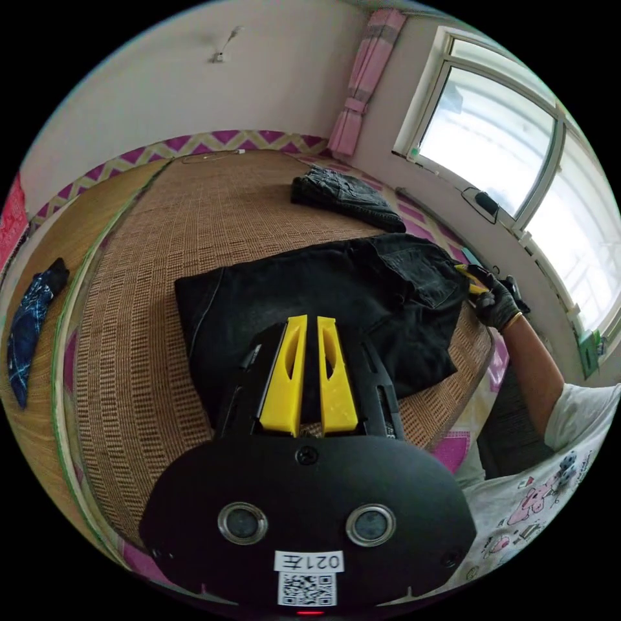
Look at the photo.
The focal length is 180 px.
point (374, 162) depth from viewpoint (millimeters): 1375
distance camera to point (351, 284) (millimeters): 403
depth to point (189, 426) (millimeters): 194
